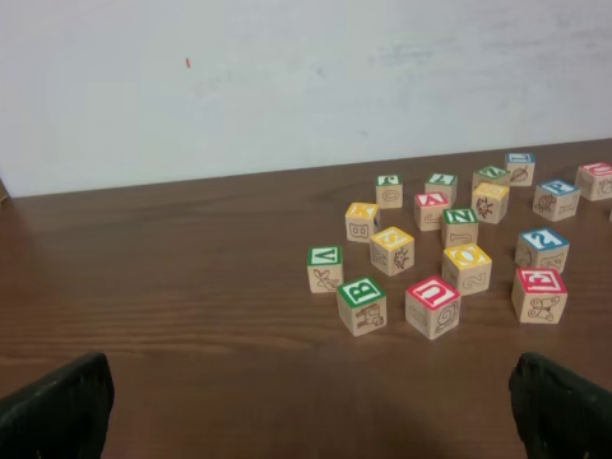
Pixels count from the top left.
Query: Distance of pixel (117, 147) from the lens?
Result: Roughly 62.1 cm.
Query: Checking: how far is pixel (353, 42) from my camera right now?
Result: Roughly 53.5 cm.
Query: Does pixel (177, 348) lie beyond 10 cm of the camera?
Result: Yes.
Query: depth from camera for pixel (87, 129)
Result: Roughly 60.9 cm.
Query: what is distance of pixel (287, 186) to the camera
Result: Roughly 57.7 cm.
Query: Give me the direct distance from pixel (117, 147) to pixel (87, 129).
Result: Roughly 4.8 cm.
